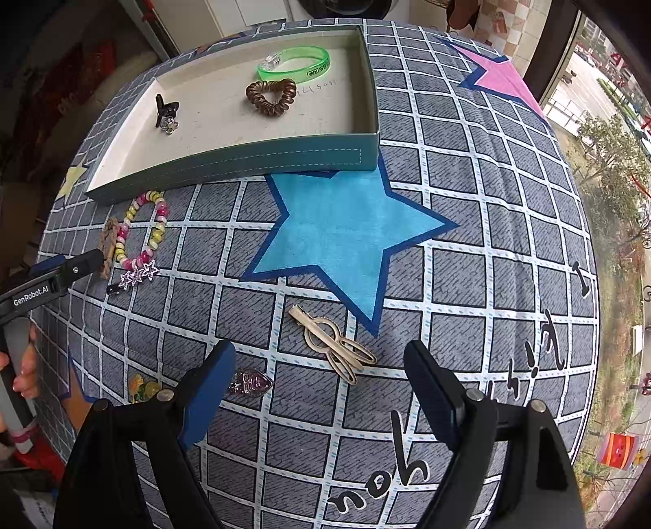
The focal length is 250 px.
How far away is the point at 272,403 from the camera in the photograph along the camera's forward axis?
0.133m

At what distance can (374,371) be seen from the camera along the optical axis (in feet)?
0.427

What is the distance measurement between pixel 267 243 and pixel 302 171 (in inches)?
2.31

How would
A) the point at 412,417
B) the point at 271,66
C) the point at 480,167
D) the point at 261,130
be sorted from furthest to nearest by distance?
the point at 271,66 → the point at 261,130 → the point at 480,167 → the point at 412,417

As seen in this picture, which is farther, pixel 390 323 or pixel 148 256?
pixel 148 256

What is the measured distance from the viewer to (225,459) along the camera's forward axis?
0.127m

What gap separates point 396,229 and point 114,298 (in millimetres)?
234

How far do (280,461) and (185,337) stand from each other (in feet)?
0.337

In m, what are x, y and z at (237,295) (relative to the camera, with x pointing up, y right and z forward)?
(-0.011, -0.051, 0.151)

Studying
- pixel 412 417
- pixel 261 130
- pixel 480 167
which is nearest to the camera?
pixel 412 417

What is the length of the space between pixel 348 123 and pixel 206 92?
185 mm

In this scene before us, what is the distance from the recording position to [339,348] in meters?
0.134

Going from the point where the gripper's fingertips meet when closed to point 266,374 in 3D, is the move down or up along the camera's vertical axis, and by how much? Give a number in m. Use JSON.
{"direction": "down", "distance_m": 0.020}

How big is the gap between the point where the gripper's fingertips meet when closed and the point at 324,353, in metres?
0.009

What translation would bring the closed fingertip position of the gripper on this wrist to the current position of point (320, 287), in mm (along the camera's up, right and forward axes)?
(31, 0, 15)

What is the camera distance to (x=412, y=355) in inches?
4.05

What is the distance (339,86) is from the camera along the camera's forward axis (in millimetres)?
179

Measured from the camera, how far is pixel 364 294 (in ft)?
0.460

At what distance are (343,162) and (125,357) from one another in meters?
0.226

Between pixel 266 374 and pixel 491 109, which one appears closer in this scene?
pixel 266 374

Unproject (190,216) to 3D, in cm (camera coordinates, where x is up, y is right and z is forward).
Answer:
(4.7, -9.9, 17.1)

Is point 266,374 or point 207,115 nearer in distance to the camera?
point 266,374

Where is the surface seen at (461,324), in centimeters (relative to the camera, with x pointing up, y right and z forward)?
(-2.7, 8.4, 12.8)

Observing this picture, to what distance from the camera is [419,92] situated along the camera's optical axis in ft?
0.566

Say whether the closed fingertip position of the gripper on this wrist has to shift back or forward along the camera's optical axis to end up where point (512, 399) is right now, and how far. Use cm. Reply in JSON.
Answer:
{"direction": "back", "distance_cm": 1.9}

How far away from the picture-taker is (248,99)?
0.175m
